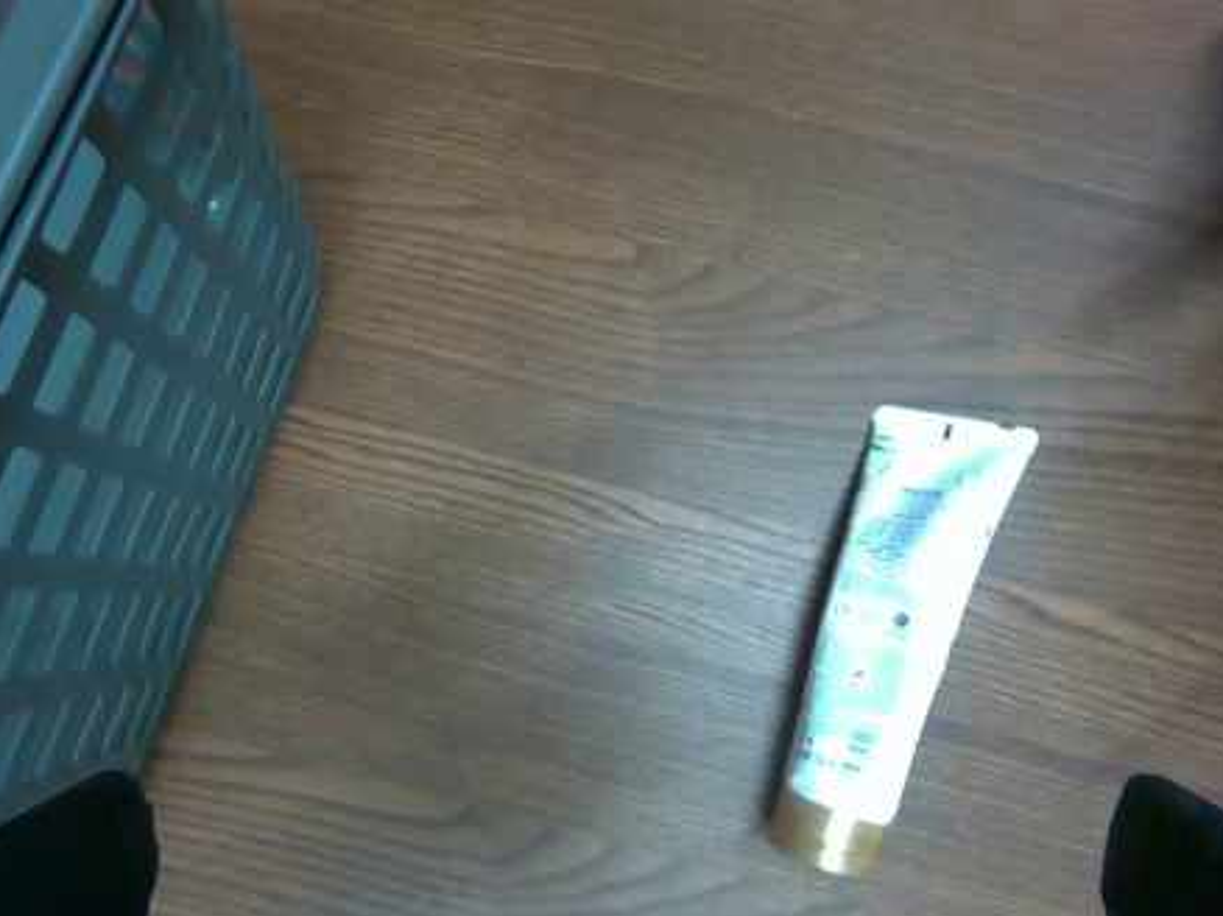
Question: is the tube thinner than 10 cm across
Answer yes or no.
Answer: yes

Question: For this photo, is the grey plastic lattice basket or the tube closer to the camera?
Answer: the grey plastic lattice basket

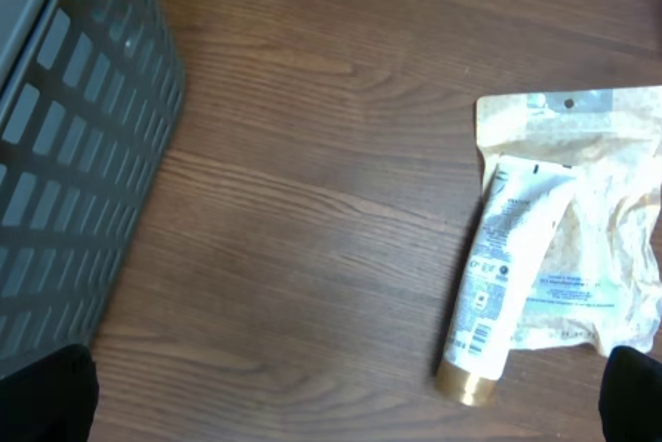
Question: For this photo, is the grey plastic lattice basket or the tube closer to the camera?
Answer: the grey plastic lattice basket

